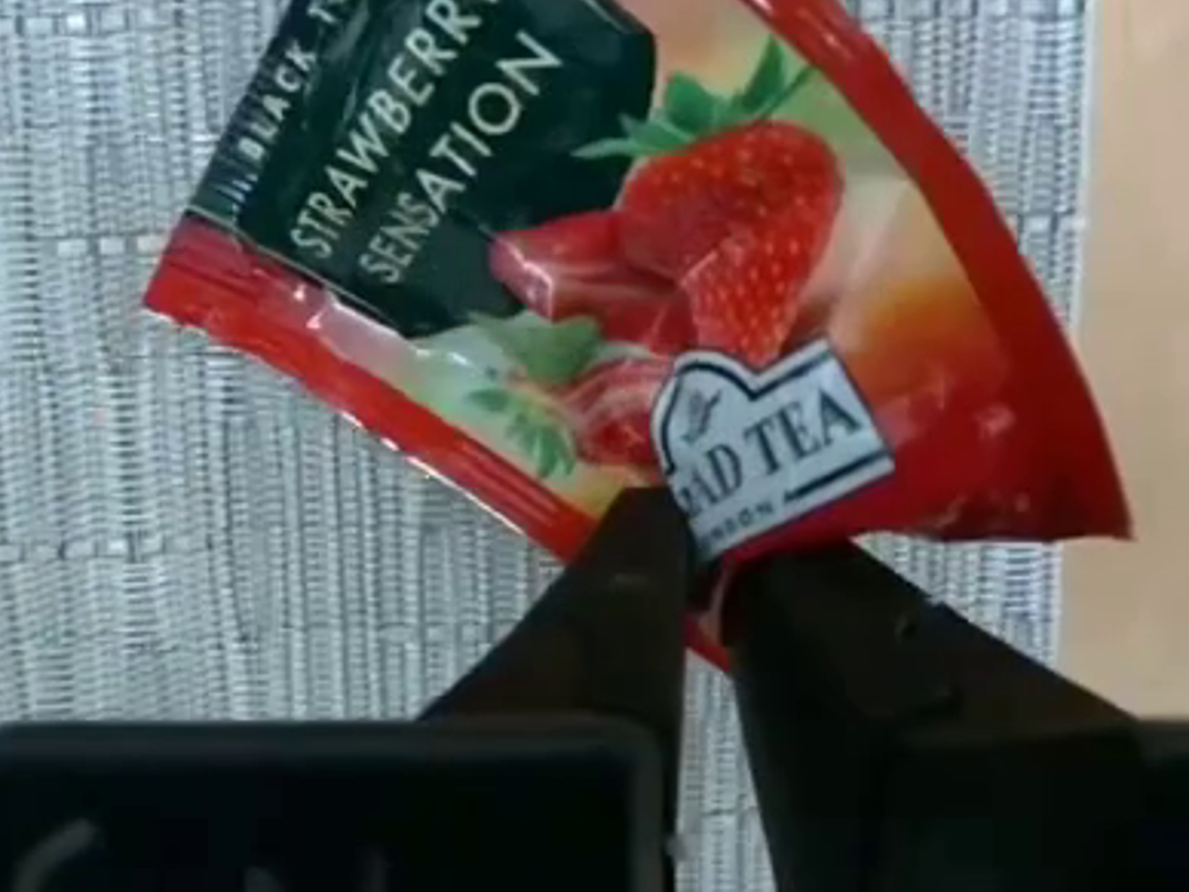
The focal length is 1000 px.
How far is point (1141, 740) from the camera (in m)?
0.04
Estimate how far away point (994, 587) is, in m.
0.11
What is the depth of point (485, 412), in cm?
10.0
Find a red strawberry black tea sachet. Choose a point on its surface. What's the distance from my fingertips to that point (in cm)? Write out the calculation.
Where the fingertips would meet: at (706, 513), depth ≈ 10.9 cm
Red strawberry black tea sachet: at (589, 222), depth ≈ 9.3 cm
Forward = object depth − fingertip depth = 9.3 − 10.9 = -1.6 cm
Right of the fingertips ≈ -1.2 cm
Down from the fingertips ≈ -3.0 cm
Distance = √(forward² + right² + down²) = √((-1.6)² + (-1.2)² + (-3.0)²) = 3.6 cm
